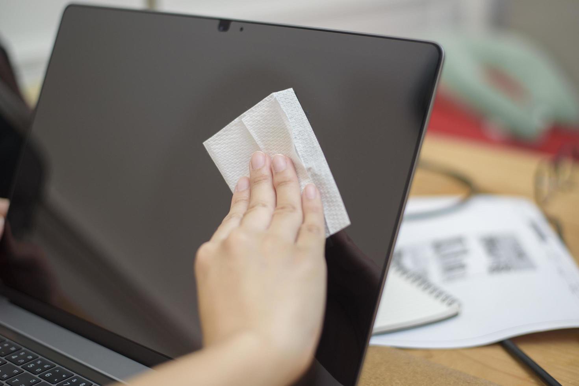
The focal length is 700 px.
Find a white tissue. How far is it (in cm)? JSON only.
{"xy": [275, 139], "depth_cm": 67.0}
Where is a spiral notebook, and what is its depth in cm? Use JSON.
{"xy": [411, 302], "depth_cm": 80.8}
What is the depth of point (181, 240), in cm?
72.4
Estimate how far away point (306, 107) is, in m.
0.68
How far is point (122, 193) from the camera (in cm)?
76.7
